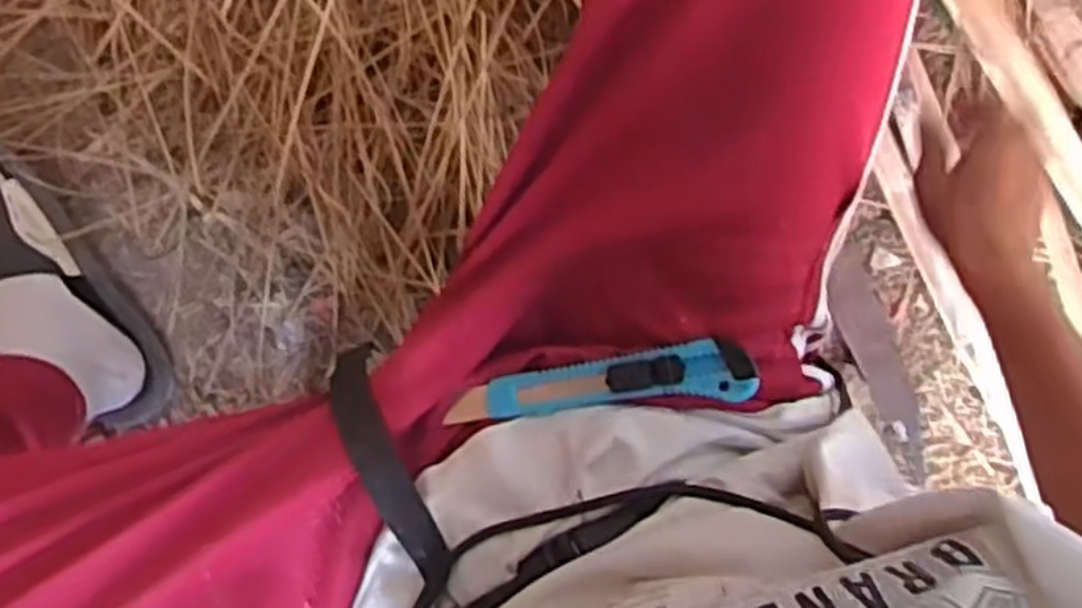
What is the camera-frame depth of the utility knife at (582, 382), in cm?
52.2
